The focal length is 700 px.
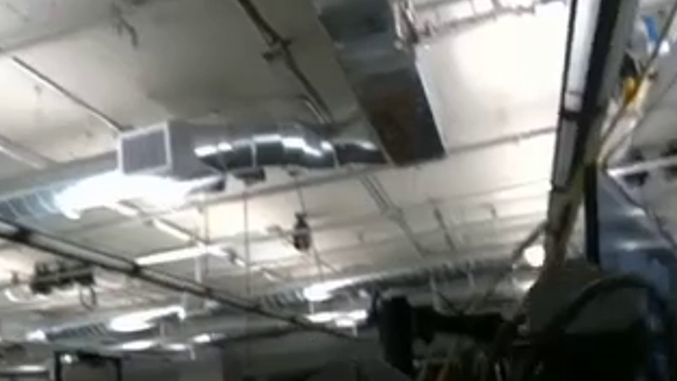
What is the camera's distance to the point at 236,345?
17.145 ft

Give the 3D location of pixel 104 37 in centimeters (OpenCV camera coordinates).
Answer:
(-105.0, -67.8, 315.8)

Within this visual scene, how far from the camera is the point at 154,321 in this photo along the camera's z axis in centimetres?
527.9

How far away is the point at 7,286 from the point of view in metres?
5.199

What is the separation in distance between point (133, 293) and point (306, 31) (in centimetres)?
293.0

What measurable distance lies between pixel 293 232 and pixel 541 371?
4.775m

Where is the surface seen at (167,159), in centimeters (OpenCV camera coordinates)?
(-87.1, -15.5, 354.1)

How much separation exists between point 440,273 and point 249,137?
97.56 inches

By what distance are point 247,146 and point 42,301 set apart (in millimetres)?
2656

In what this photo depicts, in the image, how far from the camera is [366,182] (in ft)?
15.629

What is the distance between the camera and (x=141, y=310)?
5.321 m

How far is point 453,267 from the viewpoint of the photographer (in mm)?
5563

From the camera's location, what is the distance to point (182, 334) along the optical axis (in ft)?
17.229

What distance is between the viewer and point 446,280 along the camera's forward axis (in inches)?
217.21

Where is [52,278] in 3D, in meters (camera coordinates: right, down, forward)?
(-2.197, 0.670, 5.205)

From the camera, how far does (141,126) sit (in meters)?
3.765

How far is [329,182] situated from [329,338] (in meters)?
1.317
